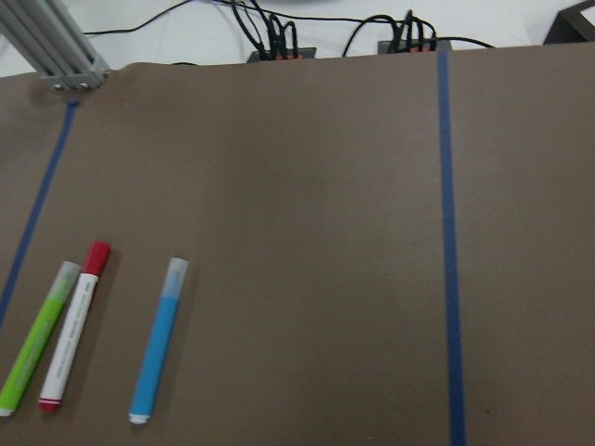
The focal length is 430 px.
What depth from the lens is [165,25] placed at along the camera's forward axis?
0.681 metres

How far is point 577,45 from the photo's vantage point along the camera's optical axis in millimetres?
420

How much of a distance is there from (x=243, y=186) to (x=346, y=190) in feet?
0.323

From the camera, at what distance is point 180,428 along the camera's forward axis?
1.080 feet

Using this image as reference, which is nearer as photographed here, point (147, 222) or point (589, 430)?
point (589, 430)

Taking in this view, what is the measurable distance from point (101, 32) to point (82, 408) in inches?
23.57

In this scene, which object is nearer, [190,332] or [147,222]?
[190,332]

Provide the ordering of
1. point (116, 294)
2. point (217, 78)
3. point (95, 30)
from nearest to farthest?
point (116, 294) → point (217, 78) → point (95, 30)

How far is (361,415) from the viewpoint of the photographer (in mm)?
315

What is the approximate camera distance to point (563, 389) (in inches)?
11.90

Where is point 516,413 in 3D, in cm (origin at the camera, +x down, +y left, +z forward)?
(13.6, -15.4, 30.1)

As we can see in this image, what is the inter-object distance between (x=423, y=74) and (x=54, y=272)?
0.407 m

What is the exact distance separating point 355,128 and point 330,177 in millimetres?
58

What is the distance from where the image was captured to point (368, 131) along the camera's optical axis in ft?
1.358

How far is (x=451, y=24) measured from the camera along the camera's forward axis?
0.591 m

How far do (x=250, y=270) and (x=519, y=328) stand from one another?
8.56 inches

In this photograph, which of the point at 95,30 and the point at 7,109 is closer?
the point at 7,109

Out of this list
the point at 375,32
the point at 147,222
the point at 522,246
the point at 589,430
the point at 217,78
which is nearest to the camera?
the point at 589,430

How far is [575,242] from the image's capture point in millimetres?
342

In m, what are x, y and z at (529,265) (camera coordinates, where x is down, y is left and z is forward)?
(0.035, -0.184, 0.341)

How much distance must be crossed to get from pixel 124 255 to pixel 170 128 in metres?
0.143

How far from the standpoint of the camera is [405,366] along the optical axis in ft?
1.062

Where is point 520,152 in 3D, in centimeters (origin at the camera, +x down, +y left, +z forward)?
(-6.1, -19.8, 38.1)
